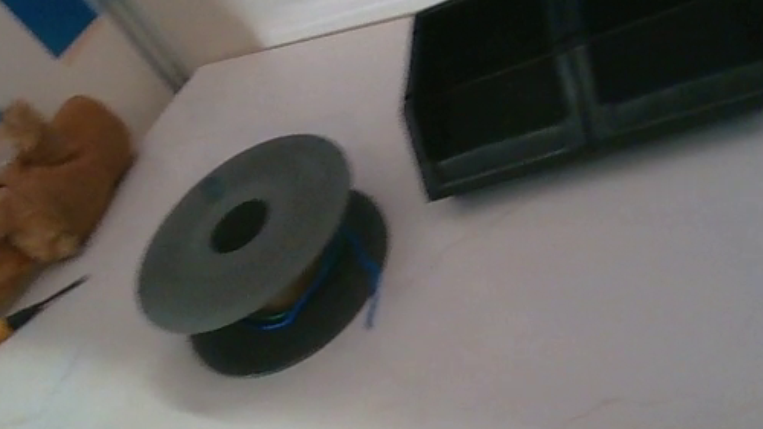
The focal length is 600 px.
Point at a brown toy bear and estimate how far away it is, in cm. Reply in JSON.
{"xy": [49, 199], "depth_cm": 67.9}
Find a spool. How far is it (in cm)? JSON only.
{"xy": [266, 260], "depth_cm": 42.1}
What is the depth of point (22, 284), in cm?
71.4
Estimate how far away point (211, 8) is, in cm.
81.2
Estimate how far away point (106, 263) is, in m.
0.675
